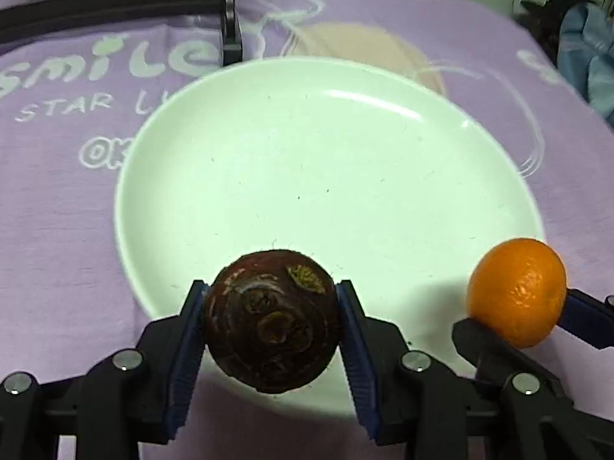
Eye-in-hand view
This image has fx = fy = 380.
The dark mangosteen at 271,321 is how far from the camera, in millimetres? 95 mm.
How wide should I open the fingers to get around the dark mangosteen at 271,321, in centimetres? Close to 3.8 cm.
